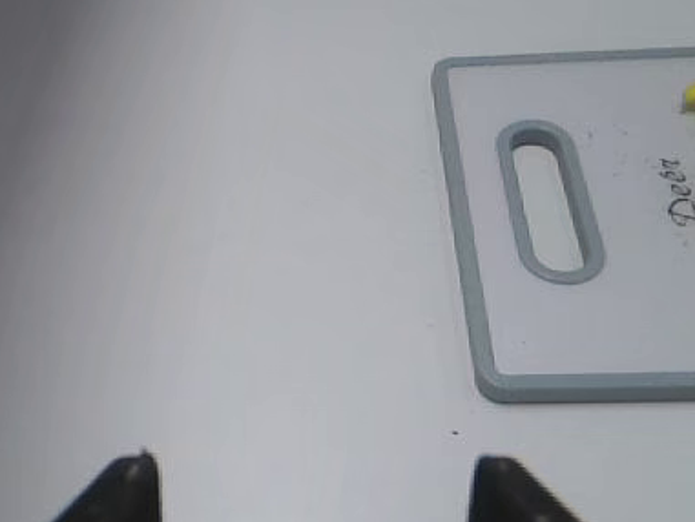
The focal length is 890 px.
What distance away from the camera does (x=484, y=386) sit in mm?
390

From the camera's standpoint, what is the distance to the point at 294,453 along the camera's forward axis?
0.374 meters

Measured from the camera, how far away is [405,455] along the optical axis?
14.70 inches

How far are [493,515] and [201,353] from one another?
1.025 feet

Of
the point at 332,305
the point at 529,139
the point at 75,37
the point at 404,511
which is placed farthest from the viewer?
the point at 75,37

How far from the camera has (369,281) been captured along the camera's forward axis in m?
0.432

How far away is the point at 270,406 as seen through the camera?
0.389 metres

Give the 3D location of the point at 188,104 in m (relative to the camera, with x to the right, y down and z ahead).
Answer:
(-0.092, -0.090, 0.518)

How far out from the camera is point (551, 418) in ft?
1.263

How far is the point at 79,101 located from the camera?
52.2 cm

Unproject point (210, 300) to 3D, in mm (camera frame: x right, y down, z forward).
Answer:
(-66, 19, 426)

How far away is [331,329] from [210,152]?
13.8 cm

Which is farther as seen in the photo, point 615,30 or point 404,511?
point 615,30

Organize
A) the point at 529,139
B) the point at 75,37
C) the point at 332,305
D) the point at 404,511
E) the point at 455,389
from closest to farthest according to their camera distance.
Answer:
1. the point at 404,511
2. the point at 455,389
3. the point at 332,305
4. the point at 529,139
5. the point at 75,37

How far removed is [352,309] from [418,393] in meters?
0.054

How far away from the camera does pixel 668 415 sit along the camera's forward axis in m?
0.387

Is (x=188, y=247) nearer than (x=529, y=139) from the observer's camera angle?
Yes

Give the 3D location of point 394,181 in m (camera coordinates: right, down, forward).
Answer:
(0.025, -0.042, 0.476)

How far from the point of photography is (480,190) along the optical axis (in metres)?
0.463

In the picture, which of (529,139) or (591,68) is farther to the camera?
(591,68)

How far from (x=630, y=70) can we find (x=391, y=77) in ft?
0.439

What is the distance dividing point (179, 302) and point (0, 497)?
119 millimetres
